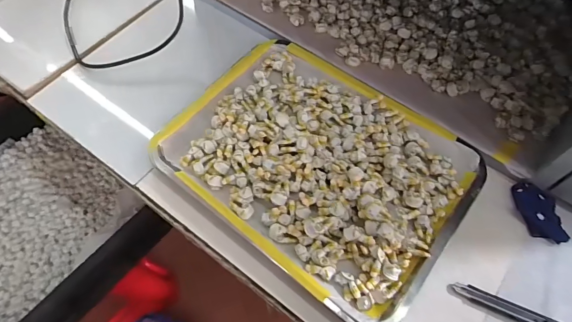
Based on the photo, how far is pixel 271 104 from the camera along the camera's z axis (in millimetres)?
481

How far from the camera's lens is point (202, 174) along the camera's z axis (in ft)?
1.453

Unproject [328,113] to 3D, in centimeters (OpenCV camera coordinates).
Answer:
(5.5, -6.1, 47.5)

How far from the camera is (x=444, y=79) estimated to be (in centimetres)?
48.4

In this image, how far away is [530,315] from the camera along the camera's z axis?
14.38 inches

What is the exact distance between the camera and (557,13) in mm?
511

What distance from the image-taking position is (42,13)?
0.583 m

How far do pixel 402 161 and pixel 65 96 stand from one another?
0.476m

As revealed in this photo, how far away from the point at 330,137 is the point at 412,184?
4.41 inches

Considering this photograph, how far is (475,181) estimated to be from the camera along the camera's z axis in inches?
16.46

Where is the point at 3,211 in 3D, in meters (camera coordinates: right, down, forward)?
(-0.543, 0.097, 0.703)

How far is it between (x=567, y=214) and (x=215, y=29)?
567mm

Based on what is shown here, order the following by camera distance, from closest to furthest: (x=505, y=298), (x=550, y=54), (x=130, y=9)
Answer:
1. (x=505, y=298)
2. (x=550, y=54)
3. (x=130, y=9)

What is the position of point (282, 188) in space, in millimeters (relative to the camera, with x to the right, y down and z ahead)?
(-4, 31, 417)

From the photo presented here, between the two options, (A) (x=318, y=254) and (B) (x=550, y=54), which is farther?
(B) (x=550, y=54)

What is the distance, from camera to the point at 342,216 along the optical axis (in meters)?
0.398

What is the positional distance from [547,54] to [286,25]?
37.4 cm

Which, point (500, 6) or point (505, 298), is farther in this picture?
point (500, 6)

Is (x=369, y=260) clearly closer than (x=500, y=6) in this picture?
Yes

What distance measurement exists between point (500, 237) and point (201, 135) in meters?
0.378

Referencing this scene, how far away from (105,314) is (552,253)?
96.2 centimetres

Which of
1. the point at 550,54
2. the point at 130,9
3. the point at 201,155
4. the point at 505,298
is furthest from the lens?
the point at 130,9

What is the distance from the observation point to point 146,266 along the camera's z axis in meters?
0.989
